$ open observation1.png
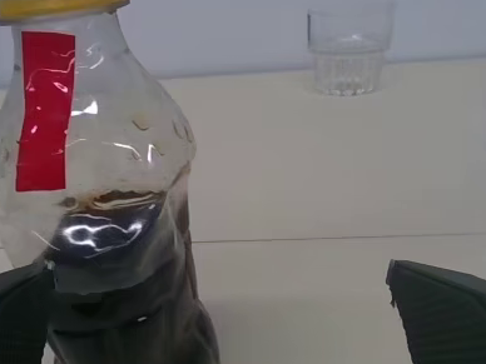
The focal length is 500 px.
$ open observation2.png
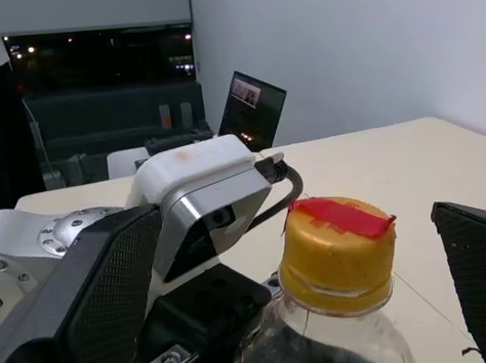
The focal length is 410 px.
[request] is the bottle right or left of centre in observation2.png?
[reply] right
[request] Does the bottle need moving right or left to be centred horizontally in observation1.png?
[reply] right
